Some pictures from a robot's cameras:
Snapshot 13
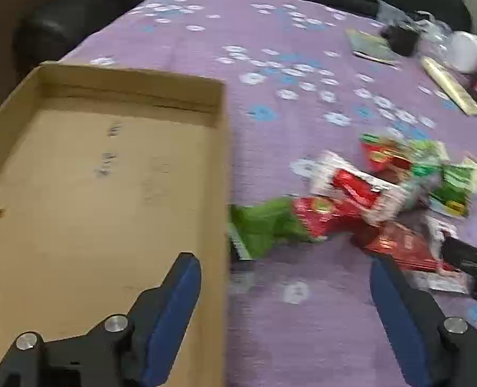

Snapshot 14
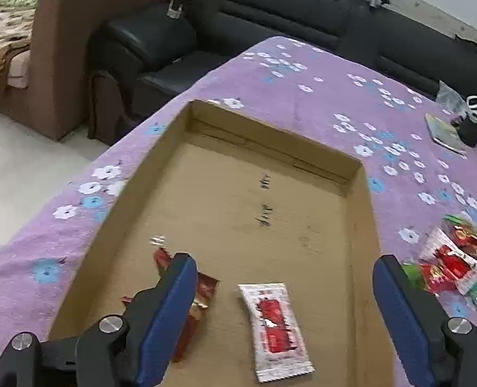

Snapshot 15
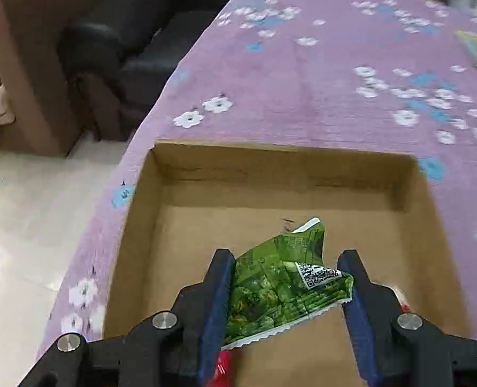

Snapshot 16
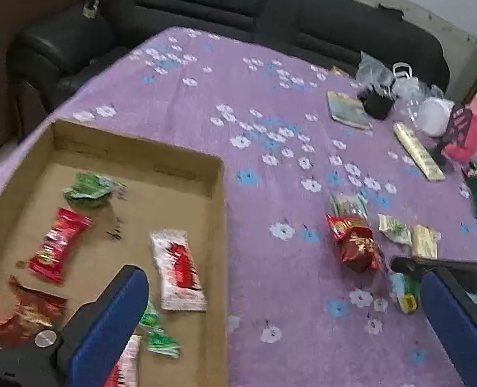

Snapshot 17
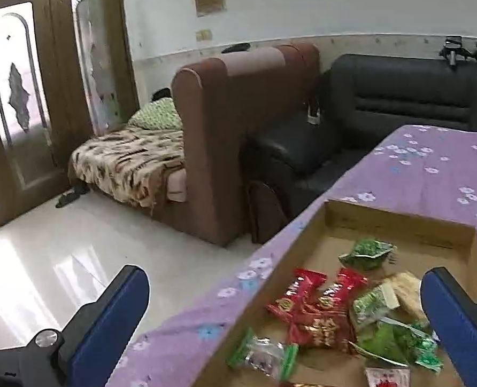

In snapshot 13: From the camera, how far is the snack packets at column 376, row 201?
I'd estimate 23.2 cm.
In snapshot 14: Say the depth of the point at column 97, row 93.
It's 128.4 cm away.
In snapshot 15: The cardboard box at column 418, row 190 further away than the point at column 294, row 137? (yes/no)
No.
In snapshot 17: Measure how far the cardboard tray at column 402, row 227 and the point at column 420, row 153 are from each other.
30.5 cm
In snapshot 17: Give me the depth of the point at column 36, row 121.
I'd say 243.8 cm.
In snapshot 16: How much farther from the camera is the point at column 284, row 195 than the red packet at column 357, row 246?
That's about 6.6 cm.
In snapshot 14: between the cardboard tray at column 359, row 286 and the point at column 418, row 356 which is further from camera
The cardboard tray at column 359, row 286 is farther.
